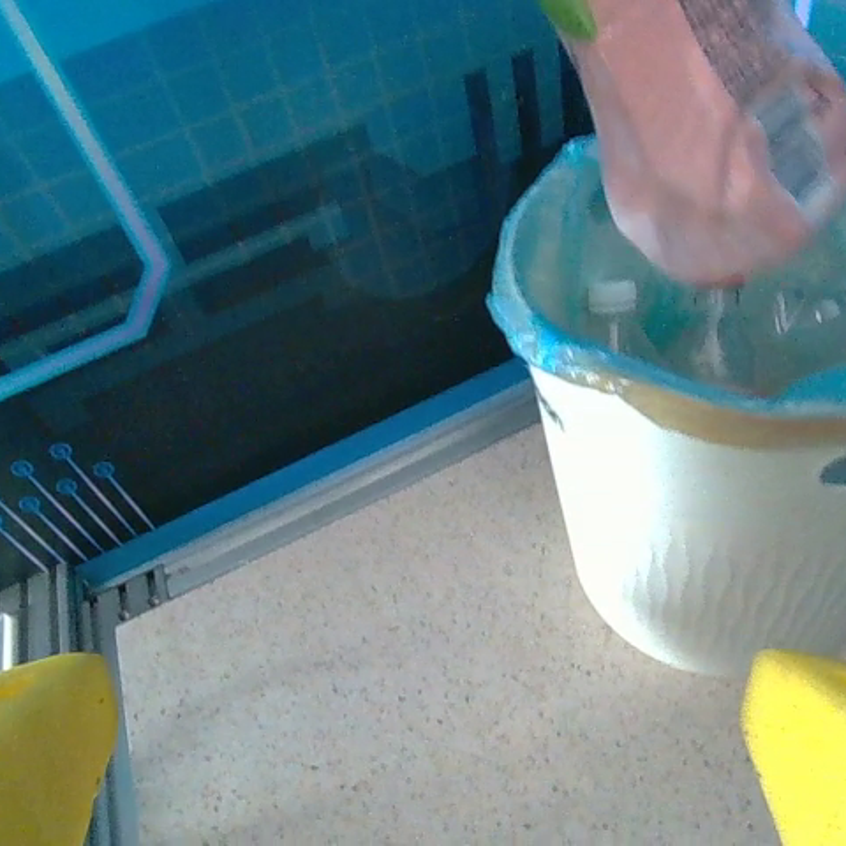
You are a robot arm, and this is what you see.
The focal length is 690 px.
sideways + vertical offset from gripper axis to the pink bottle -> 7.9 cm to the right and 6.8 cm up to line up with the pink bottle.
what's the forward distance to the pink bottle from the fingertips along the gripper's axis -> 13.3 cm.
